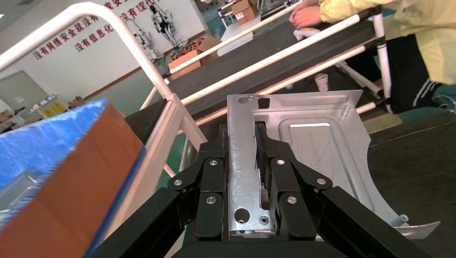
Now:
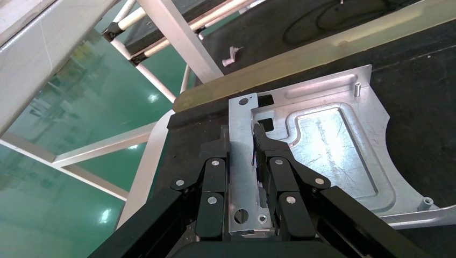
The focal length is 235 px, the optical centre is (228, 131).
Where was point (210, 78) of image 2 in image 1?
hidden
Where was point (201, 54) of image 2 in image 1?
hidden
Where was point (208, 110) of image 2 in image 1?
hidden
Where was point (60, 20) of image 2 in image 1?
[163, 149]
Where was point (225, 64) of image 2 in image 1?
hidden
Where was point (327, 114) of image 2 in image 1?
moved
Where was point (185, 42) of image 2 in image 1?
hidden
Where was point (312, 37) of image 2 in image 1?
hidden
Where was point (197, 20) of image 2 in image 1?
[200, 121]
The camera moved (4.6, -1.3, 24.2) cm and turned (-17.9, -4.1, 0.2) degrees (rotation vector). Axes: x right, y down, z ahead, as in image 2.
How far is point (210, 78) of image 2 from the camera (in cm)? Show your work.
In image 1: hidden, so can't triangulate
Depth by eye ≈ 40.8 cm
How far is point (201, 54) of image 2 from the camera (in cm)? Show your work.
In image 1: hidden, so can't triangulate
Depth by eye ≈ 37.5 cm
